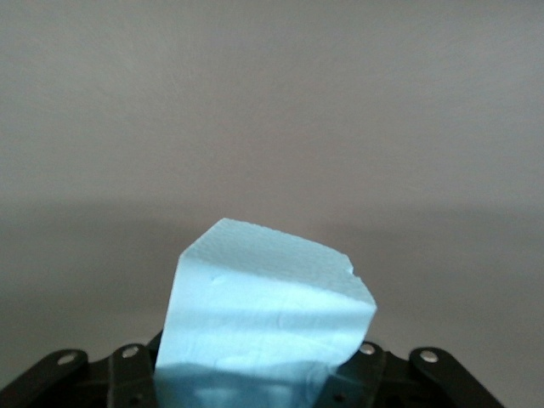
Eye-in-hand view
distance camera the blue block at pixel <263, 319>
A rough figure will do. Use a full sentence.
The distance from the camera to the blue block at pixel <263, 319> is 96 mm.

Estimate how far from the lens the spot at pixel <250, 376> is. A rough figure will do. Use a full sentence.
The distance from the camera to the spot at pixel <250, 376> is 99 mm.

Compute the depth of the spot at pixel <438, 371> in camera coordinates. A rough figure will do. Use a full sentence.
From the viewpoint of this photo, the spot at pixel <438, 371> is 98 mm away.

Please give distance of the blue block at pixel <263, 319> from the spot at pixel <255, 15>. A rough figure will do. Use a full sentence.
Going straight from the blue block at pixel <263, 319> to the spot at pixel <255, 15> covers 243 mm.

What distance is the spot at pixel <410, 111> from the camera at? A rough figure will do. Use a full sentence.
From the look of it, the spot at pixel <410, 111> is 269 mm from the camera.

